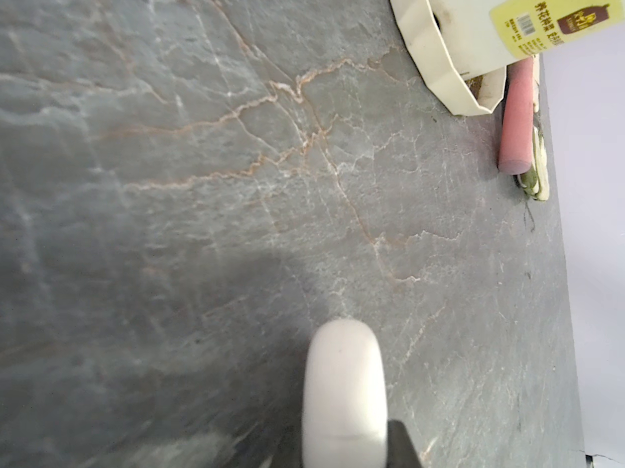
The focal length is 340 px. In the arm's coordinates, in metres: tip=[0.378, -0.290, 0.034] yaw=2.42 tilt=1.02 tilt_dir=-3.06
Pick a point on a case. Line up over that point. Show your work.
Case: pixel (344, 414)
Where the gripper would land: (291, 430)
Error right in the picture ≈ -0.014 m, ignoring height (the point only appears right of the landing spot because of the viewpoint)
Error up in the picture ≈ 0.013 m
Picture right, in the arm's axes = (cos(yaw), sin(yaw)) = (cos(2.42), sin(2.42)) = (-0.751, 0.661)
Picture up, in the arm's axes = (-sin(yaw), cos(yaw)) = (-0.661, -0.751)
Move = error right × picture right + error up × picture up = -0.014 × (-0.751, 0.661) + 0.013 × (-0.661, -0.751) = (0.002, -0.019) m
Target = tip + move = (0.378, -0.290) + (0.002, -0.019) = (0.380, -0.309) m
Distance to move = √(0.002² + (-0.019)²) = 0.019 m
Already lined up (within 0.02 m)? 0.019 < 0.02, so yes
